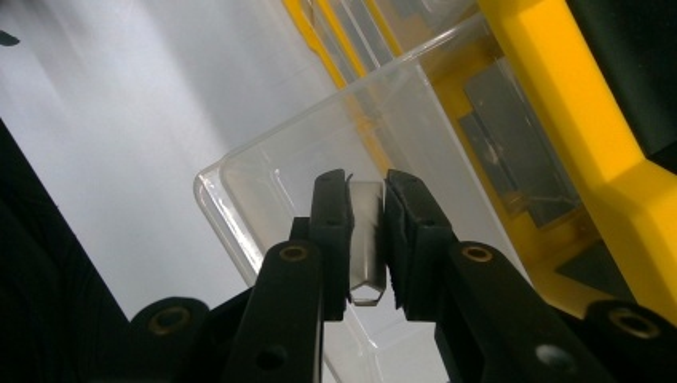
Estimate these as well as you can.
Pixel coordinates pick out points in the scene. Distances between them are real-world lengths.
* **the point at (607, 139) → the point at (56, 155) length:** 47.8cm
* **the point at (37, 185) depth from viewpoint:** 44.4cm
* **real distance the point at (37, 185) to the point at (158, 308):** 52.3cm
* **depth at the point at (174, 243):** 39.0cm
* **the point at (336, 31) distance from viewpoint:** 27.7cm
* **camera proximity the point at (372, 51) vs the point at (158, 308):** The point at (158, 308)
